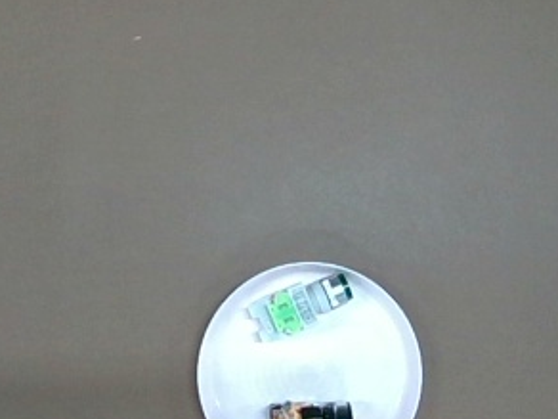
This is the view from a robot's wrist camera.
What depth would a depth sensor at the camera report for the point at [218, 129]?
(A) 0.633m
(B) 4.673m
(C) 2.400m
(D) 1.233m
A

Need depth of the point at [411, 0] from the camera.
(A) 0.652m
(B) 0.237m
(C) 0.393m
A

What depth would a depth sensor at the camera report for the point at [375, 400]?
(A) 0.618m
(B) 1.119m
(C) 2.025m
A

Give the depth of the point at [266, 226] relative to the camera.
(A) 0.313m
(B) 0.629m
B

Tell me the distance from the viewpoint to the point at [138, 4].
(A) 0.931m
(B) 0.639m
B

